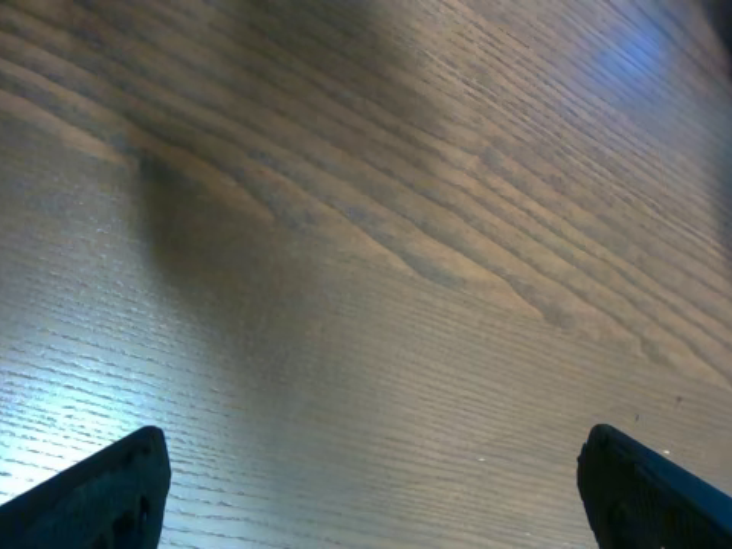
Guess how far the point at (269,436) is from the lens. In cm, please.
About 22.6 cm.
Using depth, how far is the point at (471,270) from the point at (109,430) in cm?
Just about 18.4 cm.
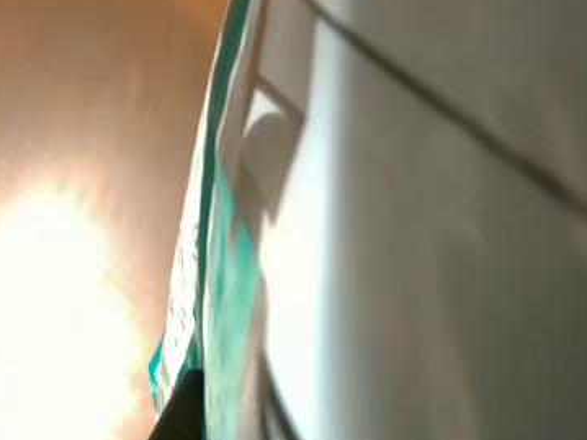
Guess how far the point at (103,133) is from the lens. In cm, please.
About 31.8 cm.
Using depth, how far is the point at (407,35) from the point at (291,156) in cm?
Just about 9.7 cm.
